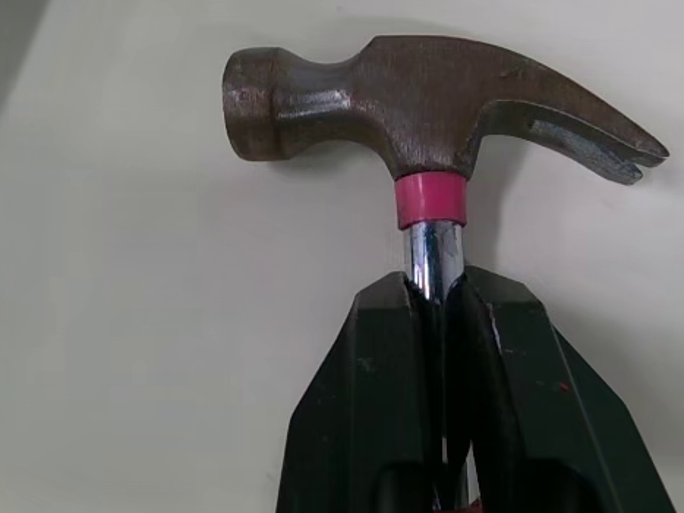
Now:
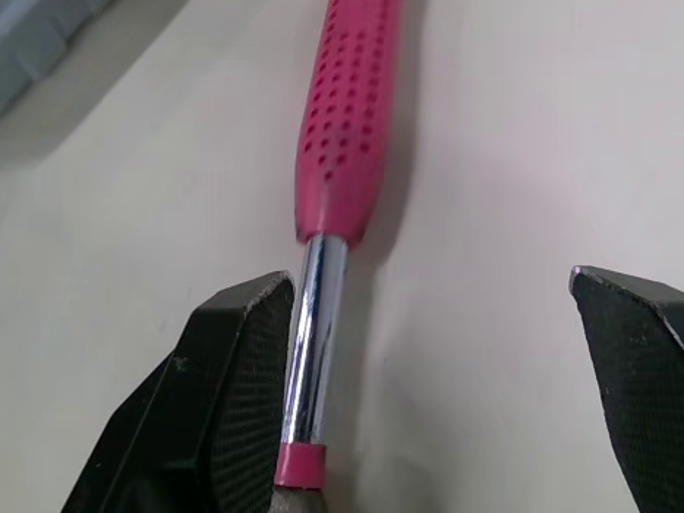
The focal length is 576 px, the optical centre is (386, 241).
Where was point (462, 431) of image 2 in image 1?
[590, 294]
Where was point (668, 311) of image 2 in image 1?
on the gripper
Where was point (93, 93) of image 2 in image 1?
[20, 23]
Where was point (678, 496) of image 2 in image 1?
on the gripper
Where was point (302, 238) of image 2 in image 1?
moved
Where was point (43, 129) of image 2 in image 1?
out of view
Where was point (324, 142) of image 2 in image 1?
moved
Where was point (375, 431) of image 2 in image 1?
hidden
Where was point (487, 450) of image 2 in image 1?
[626, 308]
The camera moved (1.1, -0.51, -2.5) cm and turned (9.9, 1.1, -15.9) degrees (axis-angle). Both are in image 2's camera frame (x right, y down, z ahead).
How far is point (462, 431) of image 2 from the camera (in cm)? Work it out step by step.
Match in image 1: (590, 294)
Lens distortion: small
Corrected for the turn = (590, 294) rotated by (-9.9, -1.1, 15.9) degrees = (549, 450)
Shift in x = 549 − 462 = 87 px
Pixels from centre = 549 − 386 = 163 px
Depth = (focal length × move right − pixels from centre × move ahead) ÷ shift = (576 × 1.1 − 163 × (-2.5)) ÷ 87 = (633.6 − (-407.5)) ÷ 87 = 1041.1 ÷ 87 = 12.0 cm
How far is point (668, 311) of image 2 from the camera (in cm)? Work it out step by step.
Match in image 1: it moves with the camera, so can't triangulate
Depth ≈ 7.4 cm
